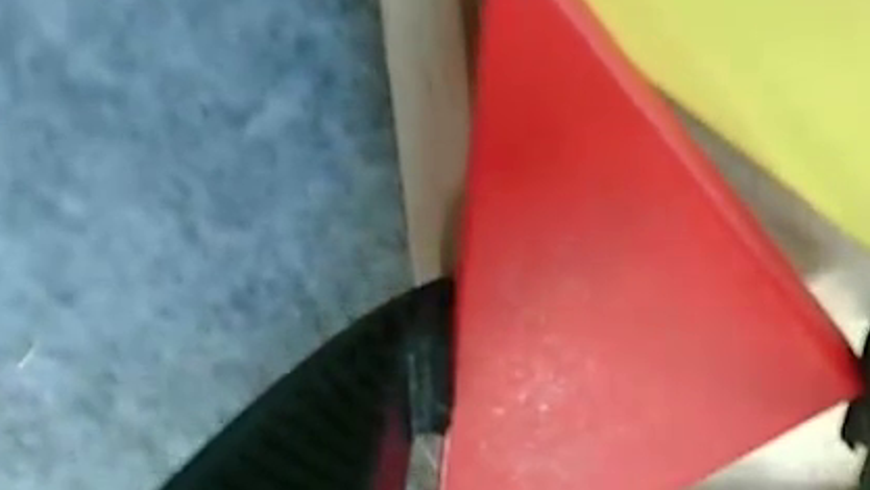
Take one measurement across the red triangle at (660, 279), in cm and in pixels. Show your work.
Physical span ~ 4.0 cm
Edges: (458, 263), (807, 292)
Span in the image = sqrt((807 - 458)**2 + (292 - 263)**2) = 350 px
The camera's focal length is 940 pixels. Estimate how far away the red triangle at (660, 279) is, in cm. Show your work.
Distance from the camera = focal length * physical span / span in the image = 940 * 4.0 / 350 = 10.7 cm
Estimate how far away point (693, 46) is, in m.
0.103
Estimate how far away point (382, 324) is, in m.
0.107
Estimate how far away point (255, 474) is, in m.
0.087
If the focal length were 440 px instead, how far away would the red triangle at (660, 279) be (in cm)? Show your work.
Distance from the camera = focal length * physical span / span in the image = 440 * 4.0 / 350 = 5.0 cm
